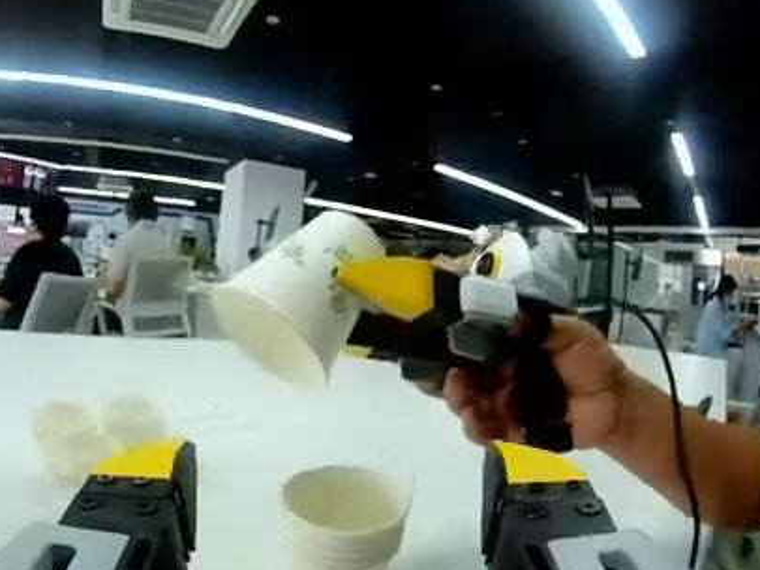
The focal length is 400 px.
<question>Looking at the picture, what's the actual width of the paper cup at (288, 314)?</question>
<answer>around 5.9 centimeters</answer>
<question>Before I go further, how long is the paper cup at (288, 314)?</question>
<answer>around 9.2 centimeters</answer>
